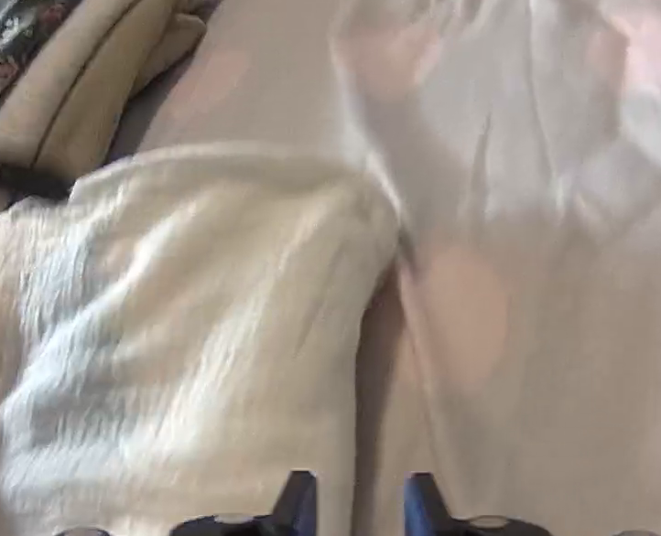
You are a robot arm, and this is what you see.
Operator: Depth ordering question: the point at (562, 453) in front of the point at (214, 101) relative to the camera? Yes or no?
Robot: Yes
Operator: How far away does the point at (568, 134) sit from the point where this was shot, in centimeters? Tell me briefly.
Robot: It's 28.1 centimetres away.
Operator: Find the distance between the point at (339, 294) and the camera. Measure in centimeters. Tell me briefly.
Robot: Depth: 23.1 centimetres.
